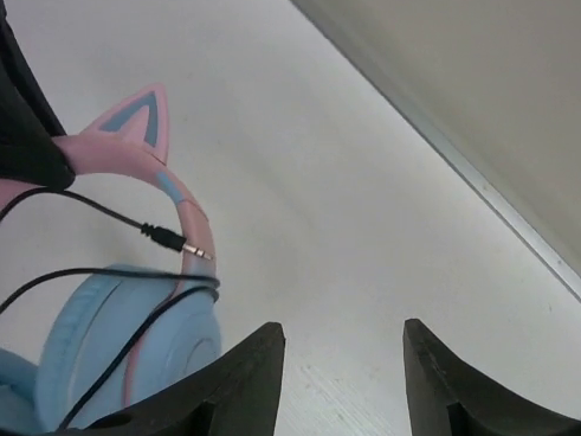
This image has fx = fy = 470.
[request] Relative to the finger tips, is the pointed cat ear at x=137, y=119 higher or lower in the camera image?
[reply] Higher.
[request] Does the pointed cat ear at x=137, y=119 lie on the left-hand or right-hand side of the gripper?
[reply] Left.
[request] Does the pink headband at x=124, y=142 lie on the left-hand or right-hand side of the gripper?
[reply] Left.
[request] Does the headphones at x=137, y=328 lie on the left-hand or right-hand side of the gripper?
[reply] Left.
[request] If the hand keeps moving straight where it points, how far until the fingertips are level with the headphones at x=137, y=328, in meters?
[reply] 0.028 m.
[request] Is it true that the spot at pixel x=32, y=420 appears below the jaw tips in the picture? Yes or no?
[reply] Yes.
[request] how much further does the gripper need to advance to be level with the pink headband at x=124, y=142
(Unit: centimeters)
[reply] 12.8 cm.
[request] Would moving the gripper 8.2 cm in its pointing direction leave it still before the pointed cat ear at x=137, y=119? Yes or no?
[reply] Yes.
